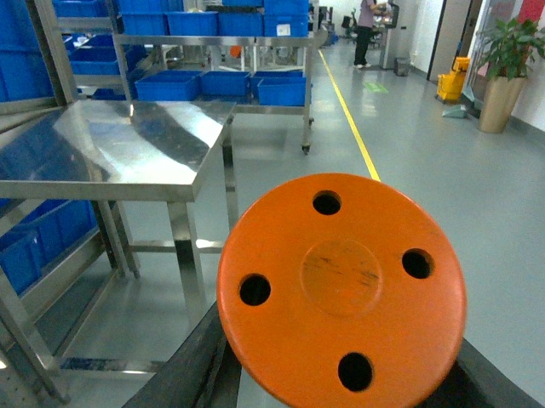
Camera-wise, pixel (191, 147) or pixel (292, 280), which is closer?

pixel (292, 280)

Camera-wise, the round orange cap @ (341, 288) or pixel (86, 105), which is closer?

round orange cap @ (341, 288)

Tell me the distance from the viewpoint to pixel (387, 218). In centimeters, please.

6.7

